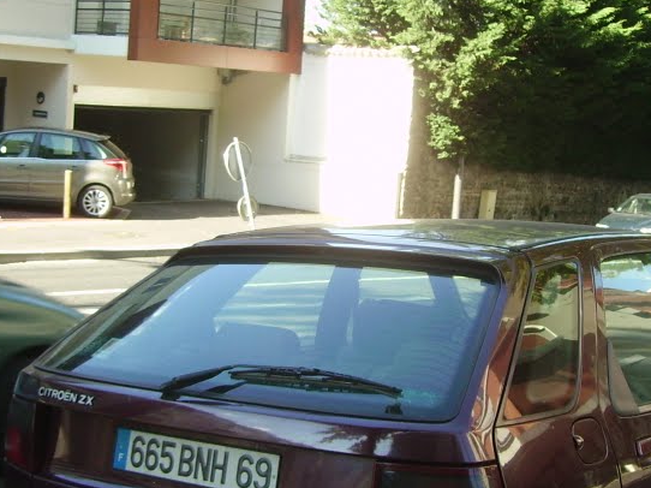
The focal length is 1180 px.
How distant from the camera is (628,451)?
363 centimetres

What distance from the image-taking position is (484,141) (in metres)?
31.0

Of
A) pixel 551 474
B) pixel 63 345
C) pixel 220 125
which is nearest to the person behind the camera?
pixel 551 474

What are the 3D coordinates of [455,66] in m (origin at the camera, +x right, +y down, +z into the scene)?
(3.18, -4.33, 28.86)

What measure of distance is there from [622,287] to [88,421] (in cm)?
183

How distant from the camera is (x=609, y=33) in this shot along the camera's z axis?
3069 centimetres

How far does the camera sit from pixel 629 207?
2875 centimetres

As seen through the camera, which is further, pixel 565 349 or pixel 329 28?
pixel 329 28

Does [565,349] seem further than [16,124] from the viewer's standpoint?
No

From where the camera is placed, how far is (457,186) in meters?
31.2

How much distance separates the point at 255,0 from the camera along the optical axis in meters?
29.9

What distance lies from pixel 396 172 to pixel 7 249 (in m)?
13.3

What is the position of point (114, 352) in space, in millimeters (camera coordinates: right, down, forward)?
(-663, 342, 3706)

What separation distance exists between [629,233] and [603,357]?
826 mm

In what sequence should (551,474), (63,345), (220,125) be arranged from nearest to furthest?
(551,474) < (63,345) < (220,125)

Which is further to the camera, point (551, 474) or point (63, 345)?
point (63, 345)

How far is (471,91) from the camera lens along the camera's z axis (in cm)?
2935

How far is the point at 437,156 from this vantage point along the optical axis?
30521mm

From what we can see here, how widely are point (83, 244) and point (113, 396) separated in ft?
52.8

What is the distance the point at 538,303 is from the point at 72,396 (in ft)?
4.69

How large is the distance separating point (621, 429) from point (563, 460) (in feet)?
1.36

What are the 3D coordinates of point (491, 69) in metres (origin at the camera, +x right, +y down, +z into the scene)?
(4.08, -4.29, 28.98)

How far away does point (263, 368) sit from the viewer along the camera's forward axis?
3.38m
